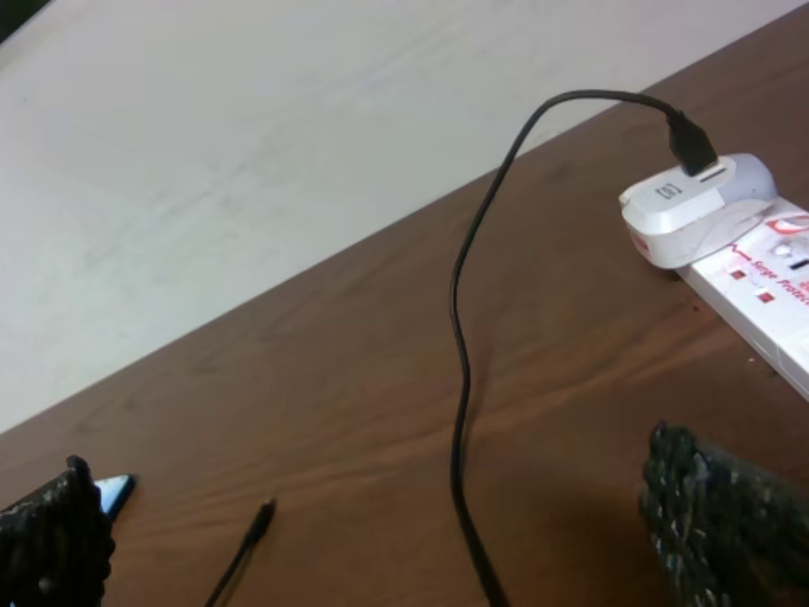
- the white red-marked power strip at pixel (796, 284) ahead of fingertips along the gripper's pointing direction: 156 mm
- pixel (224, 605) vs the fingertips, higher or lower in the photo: lower
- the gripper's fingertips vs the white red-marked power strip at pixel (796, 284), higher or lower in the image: lower
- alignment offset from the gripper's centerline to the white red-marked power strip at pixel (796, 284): right by 198 mm, down by 24 mm
